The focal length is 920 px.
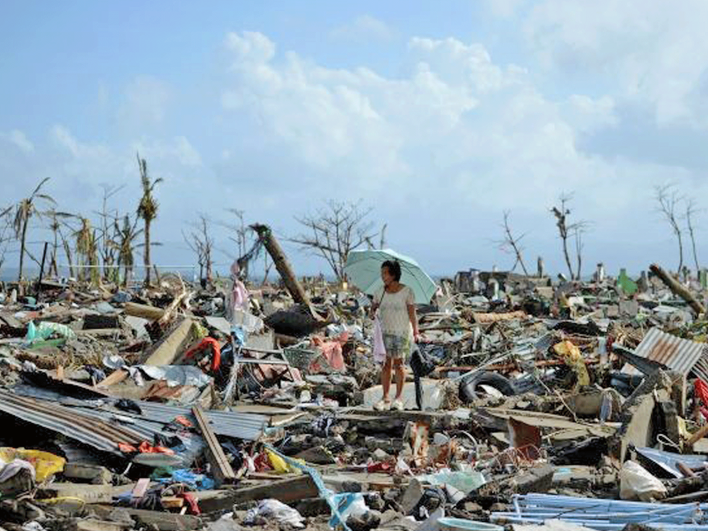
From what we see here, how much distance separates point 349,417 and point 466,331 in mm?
8050

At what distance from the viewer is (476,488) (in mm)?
6415

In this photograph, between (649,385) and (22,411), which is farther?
(649,385)

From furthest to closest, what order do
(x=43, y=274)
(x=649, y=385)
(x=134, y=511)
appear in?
(x=43, y=274)
(x=649, y=385)
(x=134, y=511)

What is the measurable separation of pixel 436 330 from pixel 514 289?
33.7 feet

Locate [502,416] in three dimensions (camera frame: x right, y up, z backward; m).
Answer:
(1.44, -1.46, -8.93)

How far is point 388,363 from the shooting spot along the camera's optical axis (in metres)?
9.72

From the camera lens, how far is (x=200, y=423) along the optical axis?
7.89 metres

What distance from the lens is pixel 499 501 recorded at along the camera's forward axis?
6147 mm

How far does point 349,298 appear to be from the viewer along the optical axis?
2198 centimetres

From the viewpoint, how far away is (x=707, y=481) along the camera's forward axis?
659cm

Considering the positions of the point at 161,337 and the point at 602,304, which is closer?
the point at 161,337

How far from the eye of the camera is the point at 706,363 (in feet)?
37.7

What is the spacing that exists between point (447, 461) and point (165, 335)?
5.51m

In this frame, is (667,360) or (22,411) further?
(667,360)

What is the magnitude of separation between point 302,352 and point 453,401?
2.97m

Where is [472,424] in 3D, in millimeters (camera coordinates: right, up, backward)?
(1157, -1550, -8981)

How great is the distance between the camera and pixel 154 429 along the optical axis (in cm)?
776

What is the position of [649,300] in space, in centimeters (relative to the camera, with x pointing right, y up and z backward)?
(784, -92, -2445)

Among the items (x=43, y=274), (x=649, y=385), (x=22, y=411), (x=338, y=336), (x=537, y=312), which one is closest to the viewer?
(x=22, y=411)

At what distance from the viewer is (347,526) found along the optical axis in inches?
224

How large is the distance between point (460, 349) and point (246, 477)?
8095 millimetres

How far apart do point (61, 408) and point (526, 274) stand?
26.8 metres
